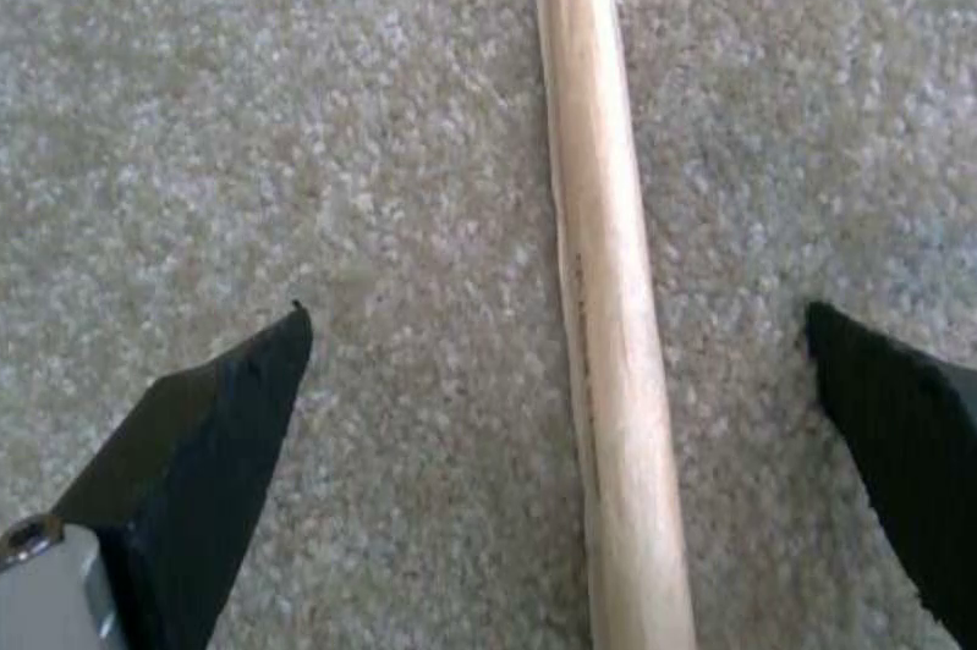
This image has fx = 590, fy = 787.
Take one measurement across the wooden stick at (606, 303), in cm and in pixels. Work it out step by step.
True size ≈ 1.8 cm
Opposite edges: (563, 307), (653, 299)
Size in the image = sqrt((653 - 563)^2 + (307 - 299)^2) = 90 px
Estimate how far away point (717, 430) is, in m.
0.123
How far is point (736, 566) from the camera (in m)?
0.117
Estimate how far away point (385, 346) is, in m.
0.130
